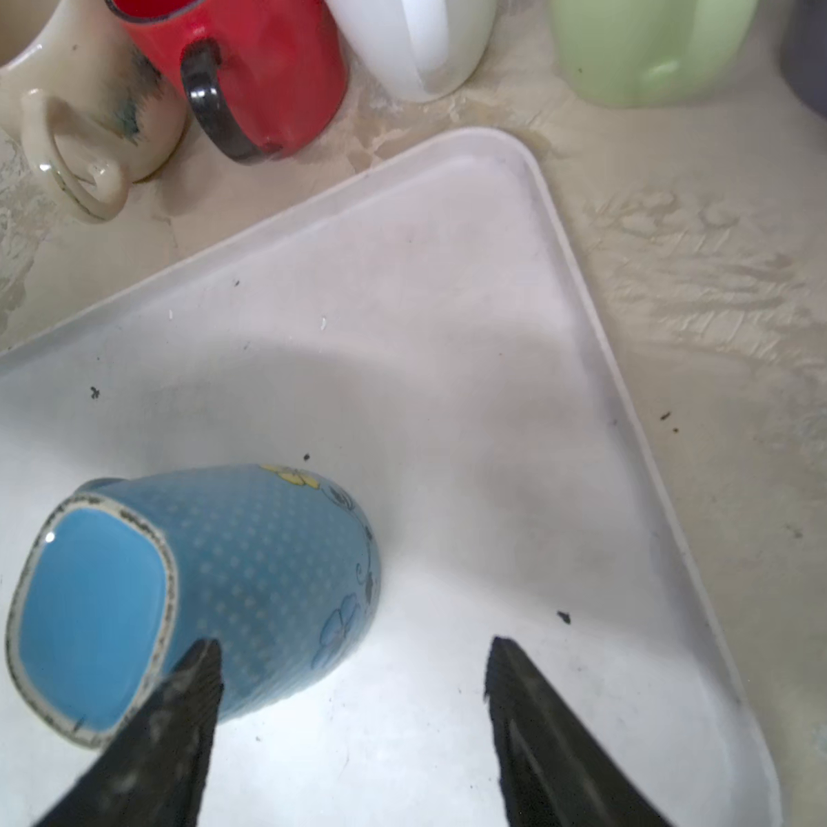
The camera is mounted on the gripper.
If I want a cropped picture showing the red mug at (253,58) without the beige mug at (74,93), should I cut from the right or left side?
Left
If you tore the picture into two strips with a vertical tear separating the red mug at (253,58) from the beige mug at (74,93), which strip would the beige mug at (74,93) be on, the right or left strip?
Left
